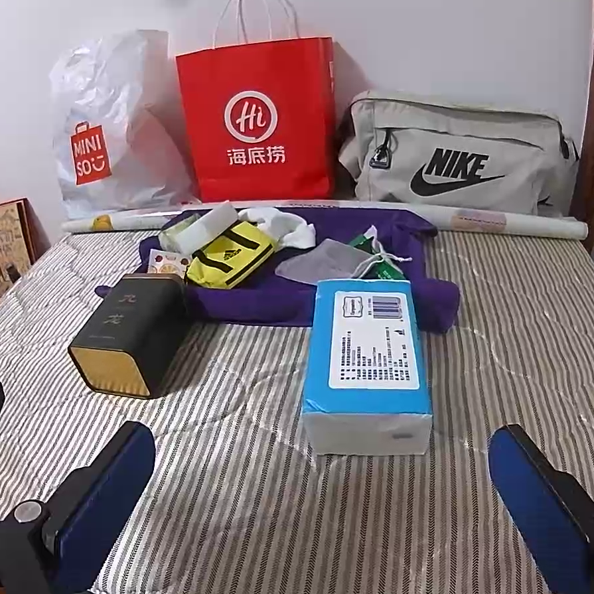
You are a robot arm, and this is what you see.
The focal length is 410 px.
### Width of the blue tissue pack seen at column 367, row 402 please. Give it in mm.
Something like 86 mm.

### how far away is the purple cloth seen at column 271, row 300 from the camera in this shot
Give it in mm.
I'd say 413 mm.

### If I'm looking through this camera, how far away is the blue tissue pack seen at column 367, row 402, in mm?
Roughly 271 mm.

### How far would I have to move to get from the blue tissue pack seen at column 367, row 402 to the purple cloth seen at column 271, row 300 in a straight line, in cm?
Roughly 17.9 cm in a straight line.

